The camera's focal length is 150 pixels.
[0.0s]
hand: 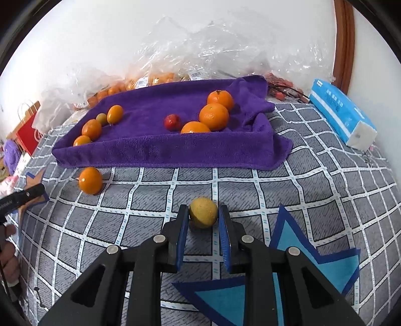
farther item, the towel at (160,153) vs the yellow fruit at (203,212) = The towel
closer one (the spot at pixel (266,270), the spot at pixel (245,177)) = The spot at pixel (266,270)
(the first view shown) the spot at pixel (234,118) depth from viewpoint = 21.8 cm
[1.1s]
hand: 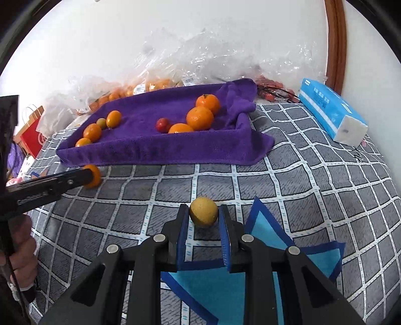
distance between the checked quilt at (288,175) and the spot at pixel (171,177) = 13.2 cm
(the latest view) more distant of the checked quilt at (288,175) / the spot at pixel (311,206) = The checked quilt at (288,175)
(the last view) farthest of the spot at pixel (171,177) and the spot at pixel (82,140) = The spot at pixel (82,140)
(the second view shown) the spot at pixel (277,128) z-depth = 20.5 cm
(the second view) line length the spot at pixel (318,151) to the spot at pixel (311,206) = 9.3 cm
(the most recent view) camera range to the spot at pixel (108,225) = 13.0 cm
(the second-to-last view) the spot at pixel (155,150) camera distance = 15.9 cm
